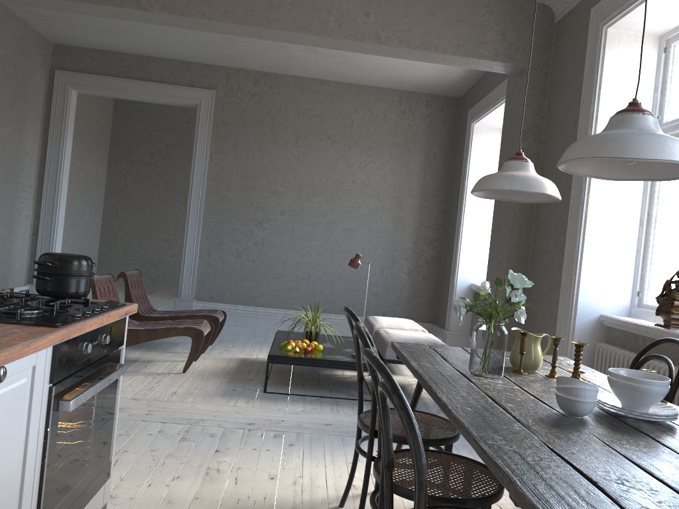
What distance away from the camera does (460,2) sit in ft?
15.3

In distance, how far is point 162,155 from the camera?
968cm

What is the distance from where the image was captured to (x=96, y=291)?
15.5 feet

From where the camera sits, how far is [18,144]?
6702 mm

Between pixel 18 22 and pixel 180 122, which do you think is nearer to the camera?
pixel 18 22

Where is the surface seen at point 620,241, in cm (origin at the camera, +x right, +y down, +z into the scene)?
(169, -9, 387)

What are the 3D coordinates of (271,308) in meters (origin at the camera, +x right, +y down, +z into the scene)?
(-1.20, 0.69, 7.54)

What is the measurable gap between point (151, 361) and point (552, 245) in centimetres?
348

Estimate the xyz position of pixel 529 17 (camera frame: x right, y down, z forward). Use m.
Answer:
(1.32, -1.90, 4.72)

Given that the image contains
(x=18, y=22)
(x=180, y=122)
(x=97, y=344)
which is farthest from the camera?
(x=180, y=122)

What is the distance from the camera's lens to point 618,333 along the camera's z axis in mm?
3723

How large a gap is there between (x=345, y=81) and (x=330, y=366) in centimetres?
437

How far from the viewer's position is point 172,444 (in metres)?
3.18

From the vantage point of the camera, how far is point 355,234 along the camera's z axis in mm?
7659

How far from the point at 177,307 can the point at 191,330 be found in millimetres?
2767

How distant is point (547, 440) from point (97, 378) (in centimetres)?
144

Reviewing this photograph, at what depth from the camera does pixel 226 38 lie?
6423 mm

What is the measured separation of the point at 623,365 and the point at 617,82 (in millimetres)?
1825

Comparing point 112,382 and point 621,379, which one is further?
point 112,382

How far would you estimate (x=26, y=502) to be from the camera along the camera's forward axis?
5.07ft

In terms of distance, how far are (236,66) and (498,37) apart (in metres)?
3.90

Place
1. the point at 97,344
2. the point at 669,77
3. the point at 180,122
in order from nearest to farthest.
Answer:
the point at 97,344 < the point at 669,77 < the point at 180,122
